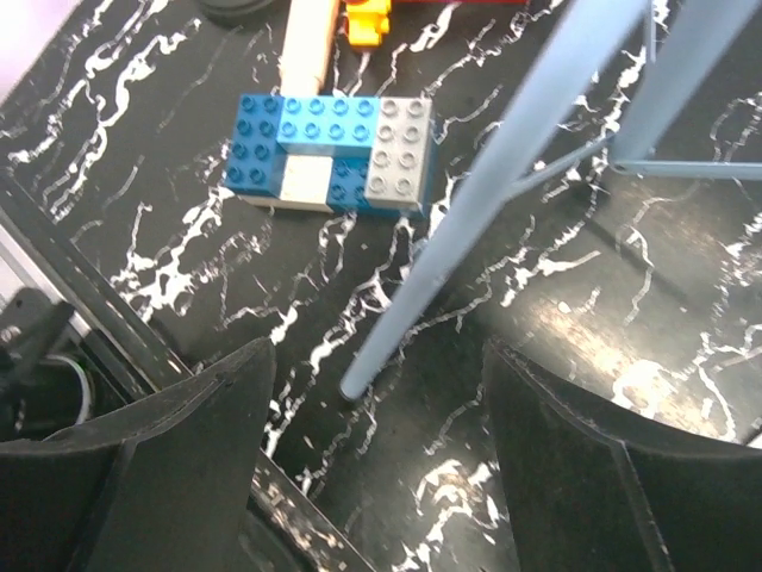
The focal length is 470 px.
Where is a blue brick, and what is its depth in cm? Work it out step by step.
Pixel: (324, 125)
Edges: (280, 125), (375, 128)
Apparent size = sqrt((375 - 280)**2 + (128 - 125)**2) = 95 px
Actual size ~ 6.2 cm
Distance = focal length * actual size / apparent size = 470 * 6.2 / 95 = 30.7 cm
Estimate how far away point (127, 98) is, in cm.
38.0
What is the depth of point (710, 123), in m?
0.273
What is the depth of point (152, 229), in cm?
35.6
